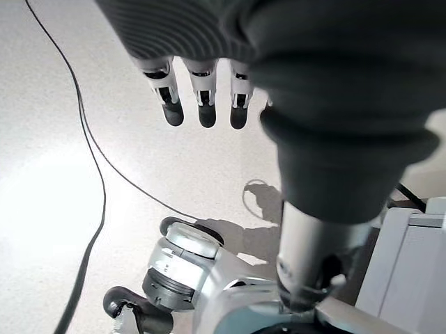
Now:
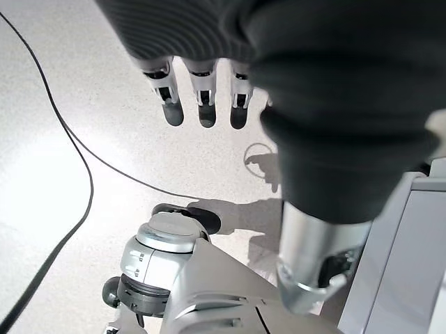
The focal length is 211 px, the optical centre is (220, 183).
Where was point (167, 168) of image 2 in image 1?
[179, 185]
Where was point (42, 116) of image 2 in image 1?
[73, 128]
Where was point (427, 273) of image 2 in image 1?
[426, 308]
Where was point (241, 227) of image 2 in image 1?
[244, 251]
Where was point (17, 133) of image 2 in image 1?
[47, 141]
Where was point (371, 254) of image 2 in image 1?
[371, 287]
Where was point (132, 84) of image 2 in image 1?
[157, 108]
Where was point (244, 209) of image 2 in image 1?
[248, 232]
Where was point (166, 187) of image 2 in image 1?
[175, 203]
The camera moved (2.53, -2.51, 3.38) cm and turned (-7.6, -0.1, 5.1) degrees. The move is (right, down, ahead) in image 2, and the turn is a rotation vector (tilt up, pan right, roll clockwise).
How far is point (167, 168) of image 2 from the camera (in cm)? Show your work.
In image 1: (179, 185)
Lens distortion: small
Corrected for the turn = (179, 185) rotated by (7.6, 0.1, -5.1) degrees = (178, 161)
Parallax in x = 178 − 167 = 11 px
Pixels from centre = 178 − 220 = -42 px
Depth = (focal length × move right − pixels from centre × move ahead) ÷ parallax = (211 × 2.53 − (-42) × 3.38) ÷ 11 = (533.83 − (-141.96)) ÷ 11 = 675.79 ÷ 11 = 61.4 cm
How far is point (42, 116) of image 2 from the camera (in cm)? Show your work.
In image 1: (73, 128)
Lens distortion: small
Corrected for the turn = (73, 128) rotated by (7.6, 0.1, -5.1) degrees = (62, 111)
Parallax in x = 62 − 42 = 20 px
Pixels from centre = 62 − 220 = -158 px
Depth = (focal length × move right − pixels from centre × move ahead) ÷ parallax = (211 × 2.53 − (-158) × 3.38) ÷ 20 = (533.83 − (-534.04)) ÷ 20 = 1067.87 ÷ 20 = 53.4 cm
